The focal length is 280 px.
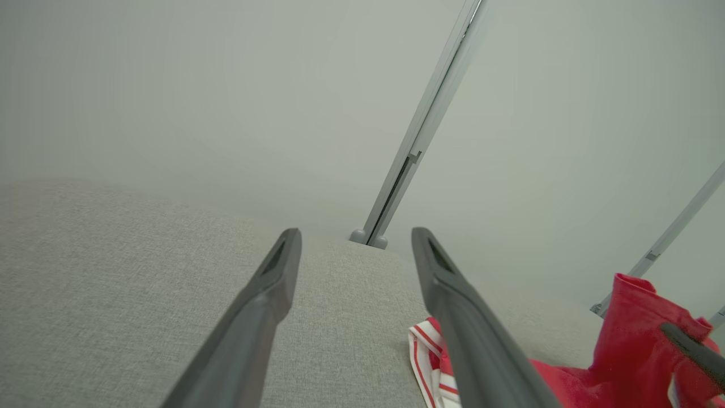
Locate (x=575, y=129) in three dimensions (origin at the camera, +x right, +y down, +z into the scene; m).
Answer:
(0.577, -0.240, 0.744)

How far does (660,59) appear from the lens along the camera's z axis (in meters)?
0.680

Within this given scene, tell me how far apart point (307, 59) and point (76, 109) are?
0.517 meters

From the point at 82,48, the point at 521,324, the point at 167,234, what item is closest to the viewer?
the point at 167,234

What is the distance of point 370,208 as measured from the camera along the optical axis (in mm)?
781

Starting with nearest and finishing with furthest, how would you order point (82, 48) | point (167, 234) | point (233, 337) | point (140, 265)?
1. point (233, 337)
2. point (140, 265)
3. point (167, 234)
4. point (82, 48)

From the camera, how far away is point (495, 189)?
0.799 meters

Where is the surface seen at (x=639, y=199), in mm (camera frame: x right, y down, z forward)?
(899, -61, 878)

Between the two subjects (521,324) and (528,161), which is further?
(528,161)

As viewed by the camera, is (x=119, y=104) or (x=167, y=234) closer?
(x=167, y=234)

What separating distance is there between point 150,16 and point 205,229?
0.499m

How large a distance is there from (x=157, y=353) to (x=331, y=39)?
61.9 cm

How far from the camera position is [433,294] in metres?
0.081

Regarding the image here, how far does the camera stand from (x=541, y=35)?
2.053 feet

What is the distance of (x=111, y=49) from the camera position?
53.1 centimetres

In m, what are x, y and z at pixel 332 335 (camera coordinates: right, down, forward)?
(-0.029, 0.109, 0.256)

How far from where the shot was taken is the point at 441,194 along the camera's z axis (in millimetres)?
785

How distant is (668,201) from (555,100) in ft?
2.051

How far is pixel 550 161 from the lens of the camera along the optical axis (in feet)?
2.549

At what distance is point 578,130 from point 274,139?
80.3cm

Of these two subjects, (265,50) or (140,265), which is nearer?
(140,265)

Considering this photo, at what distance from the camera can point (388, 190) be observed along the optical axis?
2.509 ft

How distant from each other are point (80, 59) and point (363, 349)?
77.8 centimetres
